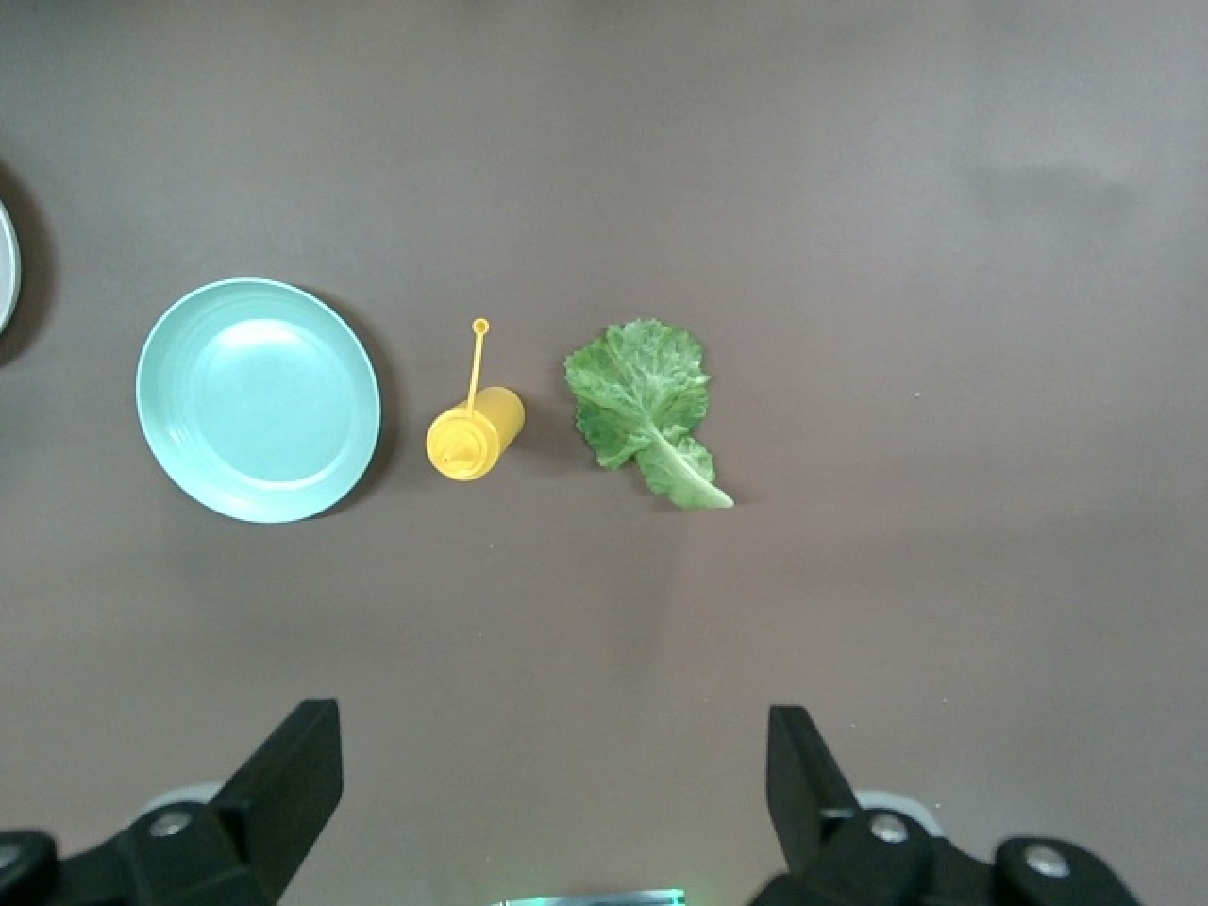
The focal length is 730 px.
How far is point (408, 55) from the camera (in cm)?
55.9
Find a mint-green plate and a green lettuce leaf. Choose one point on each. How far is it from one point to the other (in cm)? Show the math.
Mint-green plate: pixel (257, 397), depth ≈ 60.6 cm
Green lettuce leaf: pixel (638, 385), depth ≈ 58.9 cm
Gap in the image plane ≈ 31.7 cm
Depth gap = 60.6 - 58.9 = 1.7 cm
Total distance = √(gap in the image plane² + depth gap²) = √(31.7² + 1.7²) = 31.7 cm
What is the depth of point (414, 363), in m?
0.606
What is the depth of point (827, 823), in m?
0.112
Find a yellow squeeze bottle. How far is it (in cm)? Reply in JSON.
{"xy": [472, 435], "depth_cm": 46.4}
